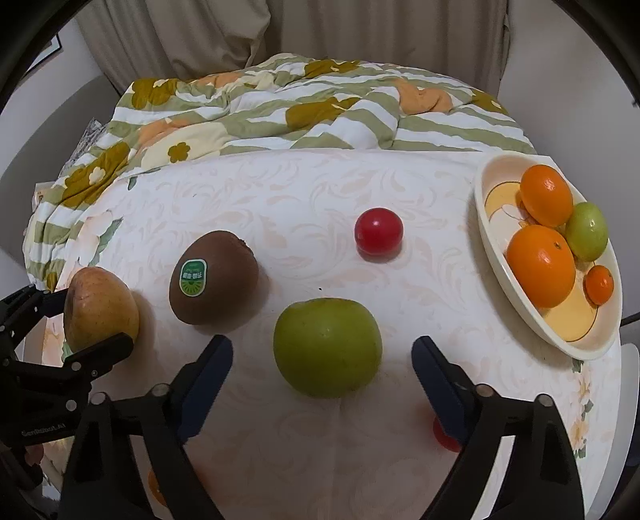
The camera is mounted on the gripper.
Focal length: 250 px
In the real world, how wide is the red cherry tomato at <378, 230>?
Options: 3.1cm | 2.1cm
3.1cm
the depth at the brown kiwi at <216, 276>?
Options: 12.3cm | 5.7cm | 2.7cm
12.3cm
Distance of the striped floral blanket at <280, 112> from the lens?
Options: 53.5cm | 25.8cm
53.5cm
Which is nearest the camera out of the green apple at <326, 346> and the cream bowl at <492, 240>?
Options: the green apple | the cream bowl
the green apple
Along the viewing direction, how far away is the red cherry tomato at <378, 230>?
Options: 21.0cm | 9.8cm | 14.4cm | 6.7cm
14.4cm
